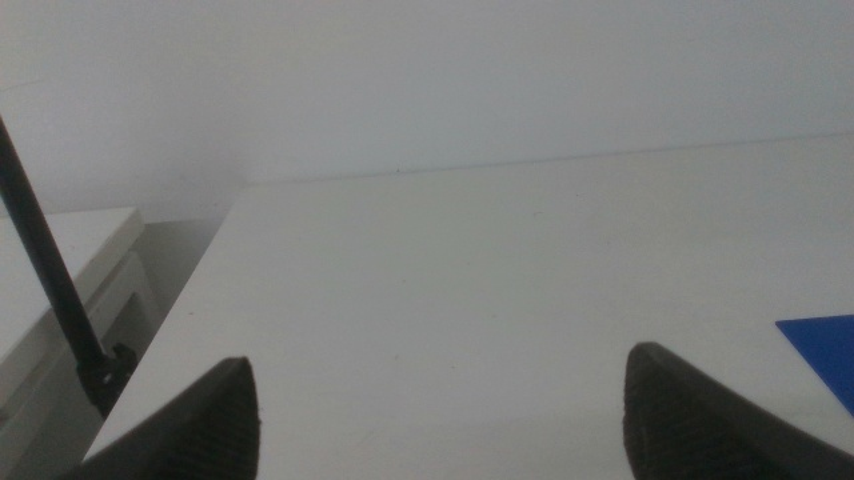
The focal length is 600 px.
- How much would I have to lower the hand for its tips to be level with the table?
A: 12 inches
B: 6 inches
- B
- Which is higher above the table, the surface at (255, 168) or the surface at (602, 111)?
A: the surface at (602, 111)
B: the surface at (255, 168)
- A
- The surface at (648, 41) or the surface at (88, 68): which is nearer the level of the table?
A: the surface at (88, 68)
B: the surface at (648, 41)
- B
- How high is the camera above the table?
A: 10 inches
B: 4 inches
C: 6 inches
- A
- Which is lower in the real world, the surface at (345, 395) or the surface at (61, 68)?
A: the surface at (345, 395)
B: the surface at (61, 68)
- A
